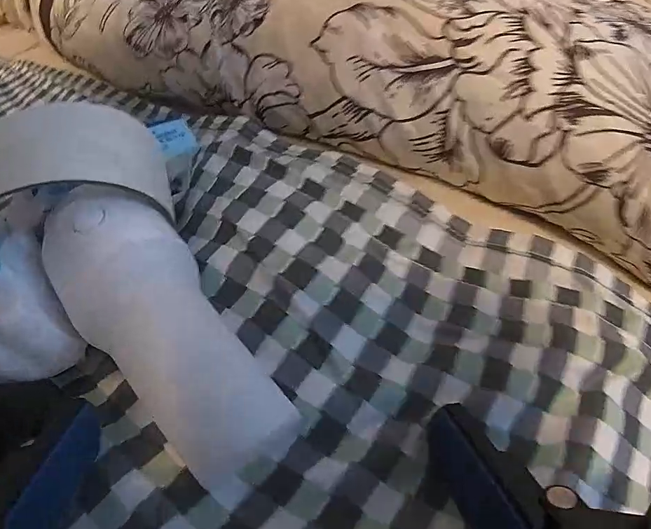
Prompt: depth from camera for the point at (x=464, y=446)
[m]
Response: 0.090 m

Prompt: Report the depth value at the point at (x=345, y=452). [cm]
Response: 10.8 cm

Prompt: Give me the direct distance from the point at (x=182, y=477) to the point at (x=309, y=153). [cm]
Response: 14.3 cm

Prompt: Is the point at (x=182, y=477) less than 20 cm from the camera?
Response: yep

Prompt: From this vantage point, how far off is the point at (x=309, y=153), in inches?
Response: 7.5 in

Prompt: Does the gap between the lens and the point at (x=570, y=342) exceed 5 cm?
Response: yep

